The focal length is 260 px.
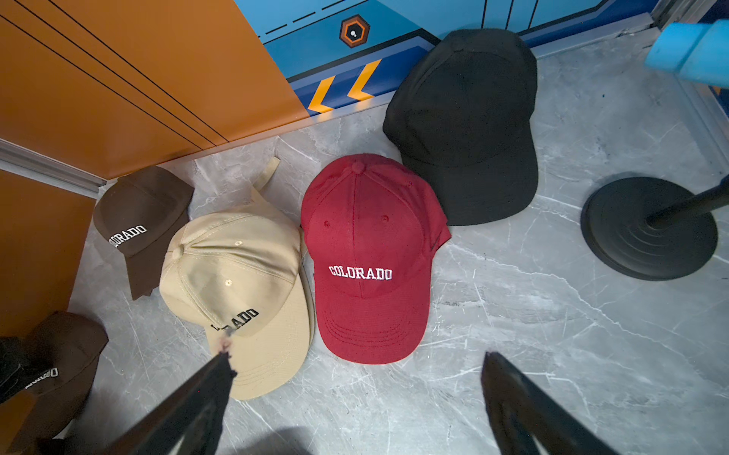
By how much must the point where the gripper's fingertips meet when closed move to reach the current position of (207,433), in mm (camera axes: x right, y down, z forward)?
(-49, 13, -13)

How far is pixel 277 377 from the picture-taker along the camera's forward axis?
0.356 m

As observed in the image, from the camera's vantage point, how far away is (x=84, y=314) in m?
0.537

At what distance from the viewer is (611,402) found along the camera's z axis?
27.1 cm

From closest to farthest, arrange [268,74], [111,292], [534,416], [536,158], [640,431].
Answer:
[534,416] < [640,431] < [536,158] < [268,74] < [111,292]

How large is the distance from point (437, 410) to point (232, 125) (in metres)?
0.585

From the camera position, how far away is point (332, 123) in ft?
1.600

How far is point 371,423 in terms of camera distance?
329 mm

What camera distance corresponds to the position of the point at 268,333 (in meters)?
0.372

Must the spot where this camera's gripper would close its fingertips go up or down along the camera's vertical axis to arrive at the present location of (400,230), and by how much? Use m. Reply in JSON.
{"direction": "up", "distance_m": 0.042}

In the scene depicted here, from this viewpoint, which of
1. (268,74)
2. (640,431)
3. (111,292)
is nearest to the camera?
(640,431)

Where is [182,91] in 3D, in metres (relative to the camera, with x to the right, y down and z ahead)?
(-0.306, -0.215, 0.448)

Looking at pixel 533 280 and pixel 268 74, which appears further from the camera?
pixel 268 74

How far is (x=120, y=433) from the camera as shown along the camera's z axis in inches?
17.02

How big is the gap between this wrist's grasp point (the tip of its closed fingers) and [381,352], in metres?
0.242

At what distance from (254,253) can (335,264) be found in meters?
0.118

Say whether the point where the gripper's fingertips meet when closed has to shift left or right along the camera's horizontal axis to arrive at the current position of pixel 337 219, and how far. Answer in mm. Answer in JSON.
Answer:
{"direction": "left", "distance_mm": 22}

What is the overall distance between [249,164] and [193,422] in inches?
19.84

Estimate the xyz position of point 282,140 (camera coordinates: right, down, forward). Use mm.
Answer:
(-149, -154, 513)

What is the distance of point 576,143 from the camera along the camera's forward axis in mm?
352

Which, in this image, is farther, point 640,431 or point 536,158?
point 536,158

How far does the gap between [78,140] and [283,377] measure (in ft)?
2.056

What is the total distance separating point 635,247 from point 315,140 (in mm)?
474

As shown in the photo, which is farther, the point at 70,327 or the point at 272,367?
the point at 70,327

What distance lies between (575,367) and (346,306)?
0.268 metres

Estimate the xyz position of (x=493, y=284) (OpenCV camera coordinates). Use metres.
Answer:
(0.179, 0.075, 0.333)

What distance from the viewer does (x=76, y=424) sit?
464mm
